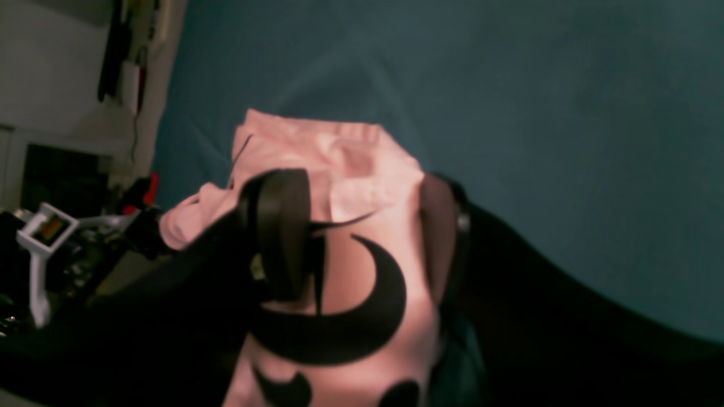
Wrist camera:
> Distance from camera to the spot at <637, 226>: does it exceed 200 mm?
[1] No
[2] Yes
[1] No
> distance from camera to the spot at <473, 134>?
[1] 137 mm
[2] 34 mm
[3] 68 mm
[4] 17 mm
[1] 137 mm
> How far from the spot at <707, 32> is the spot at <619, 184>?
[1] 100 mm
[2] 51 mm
[2] 51 mm
